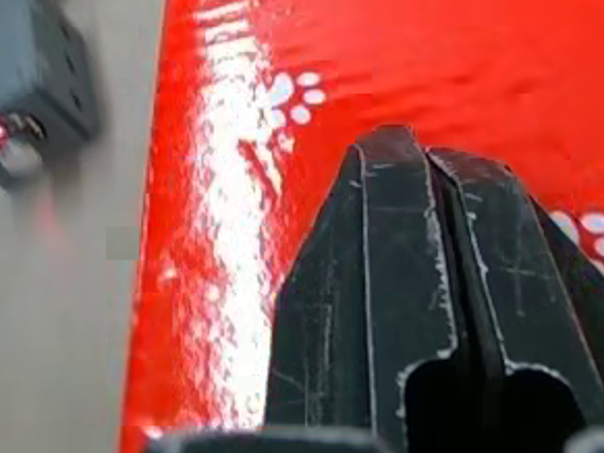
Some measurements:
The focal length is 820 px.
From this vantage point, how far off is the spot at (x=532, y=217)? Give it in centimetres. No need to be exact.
Roughly 8 cm.
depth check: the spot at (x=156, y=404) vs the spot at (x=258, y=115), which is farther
That's the spot at (x=258, y=115).
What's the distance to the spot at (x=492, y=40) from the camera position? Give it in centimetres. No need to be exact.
Approximately 12 cm.
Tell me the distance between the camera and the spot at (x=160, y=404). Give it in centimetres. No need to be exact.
About 11 cm.
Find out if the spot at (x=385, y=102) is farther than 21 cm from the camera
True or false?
false
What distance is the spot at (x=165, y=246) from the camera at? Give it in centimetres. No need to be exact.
About 13 cm from the camera.
